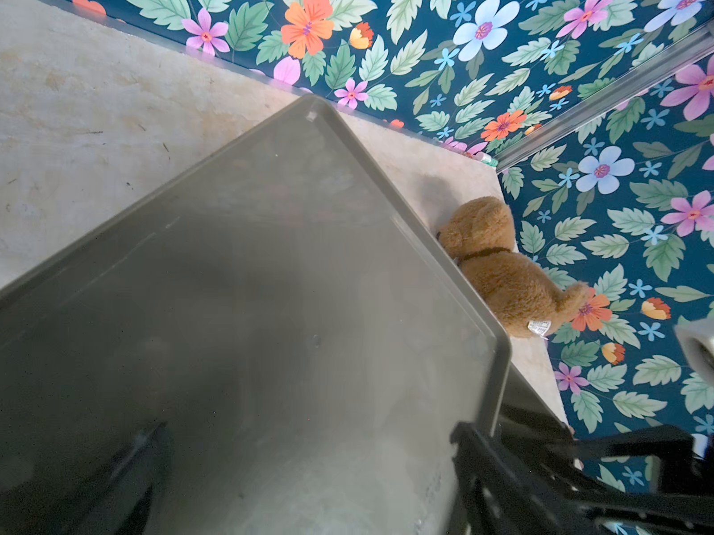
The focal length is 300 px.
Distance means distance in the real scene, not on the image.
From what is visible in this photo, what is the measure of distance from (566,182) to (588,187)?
0.043 meters

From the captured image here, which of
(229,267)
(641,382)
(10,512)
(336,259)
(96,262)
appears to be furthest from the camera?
(641,382)

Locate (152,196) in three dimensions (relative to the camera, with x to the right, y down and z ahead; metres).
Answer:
(-0.078, -0.025, 0.105)

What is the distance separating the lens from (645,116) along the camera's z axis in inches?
25.34

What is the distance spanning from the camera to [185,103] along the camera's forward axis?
34.8cm

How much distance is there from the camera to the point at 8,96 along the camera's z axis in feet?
0.789

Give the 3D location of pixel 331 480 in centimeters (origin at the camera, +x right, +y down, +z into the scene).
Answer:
(-1.1, 8.3, 12.3)

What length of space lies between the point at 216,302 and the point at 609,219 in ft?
2.633

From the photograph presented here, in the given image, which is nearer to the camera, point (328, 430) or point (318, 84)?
point (328, 430)

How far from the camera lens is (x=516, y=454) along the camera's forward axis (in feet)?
0.797

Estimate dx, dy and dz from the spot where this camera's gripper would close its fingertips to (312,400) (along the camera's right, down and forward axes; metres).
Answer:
(-0.007, 0.003, 0.033)

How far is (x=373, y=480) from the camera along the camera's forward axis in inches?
5.30

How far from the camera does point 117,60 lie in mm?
311

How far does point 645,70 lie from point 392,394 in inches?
31.50

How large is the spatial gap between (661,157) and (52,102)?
930 millimetres

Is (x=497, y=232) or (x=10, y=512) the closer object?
(x=10, y=512)

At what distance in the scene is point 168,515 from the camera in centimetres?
8.6

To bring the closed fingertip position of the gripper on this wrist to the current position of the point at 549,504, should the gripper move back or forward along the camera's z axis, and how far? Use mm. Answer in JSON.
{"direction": "back", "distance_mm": 21}

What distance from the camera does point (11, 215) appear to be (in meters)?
0.220

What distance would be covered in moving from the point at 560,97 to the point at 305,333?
0.772 metres

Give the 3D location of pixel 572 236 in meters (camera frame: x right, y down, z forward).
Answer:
(0.466, -0.062, 0.724)

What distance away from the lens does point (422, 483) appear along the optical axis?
15.0 centimetres

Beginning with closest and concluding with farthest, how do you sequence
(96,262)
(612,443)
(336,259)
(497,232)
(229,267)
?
(96,262) → (229,267) → (336,259) → (612,443) → (497,232)

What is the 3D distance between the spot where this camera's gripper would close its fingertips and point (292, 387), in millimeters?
33

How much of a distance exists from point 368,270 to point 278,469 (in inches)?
3.78

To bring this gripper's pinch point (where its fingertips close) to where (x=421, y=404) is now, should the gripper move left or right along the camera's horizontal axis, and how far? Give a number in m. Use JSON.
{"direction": "right", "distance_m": 0.045}

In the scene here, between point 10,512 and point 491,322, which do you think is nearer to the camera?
point 10,512
